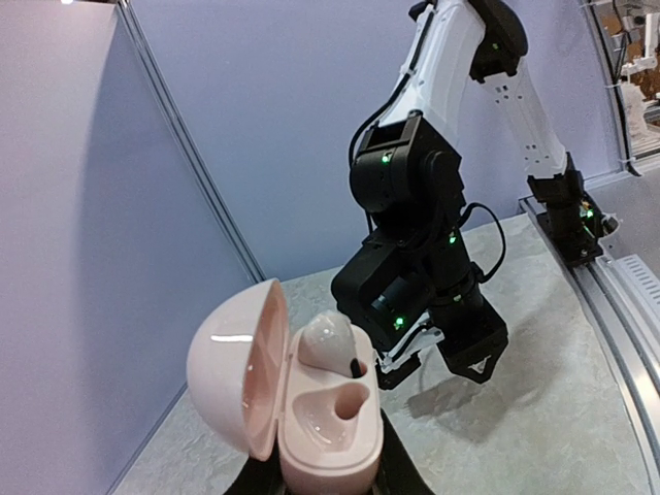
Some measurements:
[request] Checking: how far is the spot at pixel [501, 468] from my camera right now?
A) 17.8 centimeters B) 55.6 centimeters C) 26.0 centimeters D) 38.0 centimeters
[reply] C
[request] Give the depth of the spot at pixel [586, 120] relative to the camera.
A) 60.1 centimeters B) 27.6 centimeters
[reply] A
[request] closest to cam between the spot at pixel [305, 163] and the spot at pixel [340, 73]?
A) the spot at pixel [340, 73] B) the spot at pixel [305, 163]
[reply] A
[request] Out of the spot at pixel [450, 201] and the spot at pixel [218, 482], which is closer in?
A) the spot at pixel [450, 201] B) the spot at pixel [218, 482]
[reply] A
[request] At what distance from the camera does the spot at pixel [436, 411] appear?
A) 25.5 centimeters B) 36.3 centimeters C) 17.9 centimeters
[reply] B
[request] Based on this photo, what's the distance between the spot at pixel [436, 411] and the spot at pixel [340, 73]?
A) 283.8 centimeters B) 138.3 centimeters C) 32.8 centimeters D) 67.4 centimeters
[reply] D
